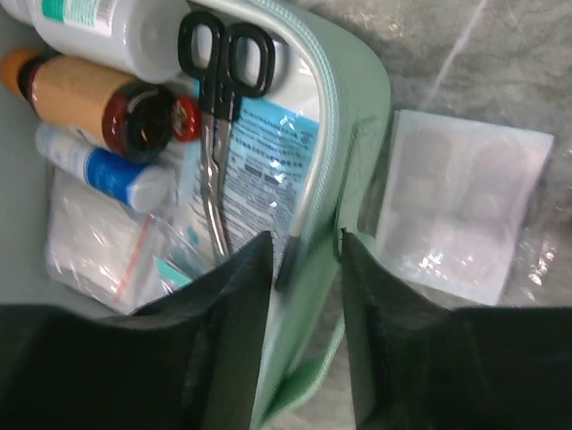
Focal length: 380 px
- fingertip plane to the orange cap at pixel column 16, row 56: 12cm
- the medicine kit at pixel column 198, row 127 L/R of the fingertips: Left
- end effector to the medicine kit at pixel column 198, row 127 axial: 8cm
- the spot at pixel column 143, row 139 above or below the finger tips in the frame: Above
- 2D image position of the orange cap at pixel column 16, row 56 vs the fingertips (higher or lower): Higher
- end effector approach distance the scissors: 8cm
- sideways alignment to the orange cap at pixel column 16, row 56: 17cm to the left
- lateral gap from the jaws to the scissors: 4cm to the left
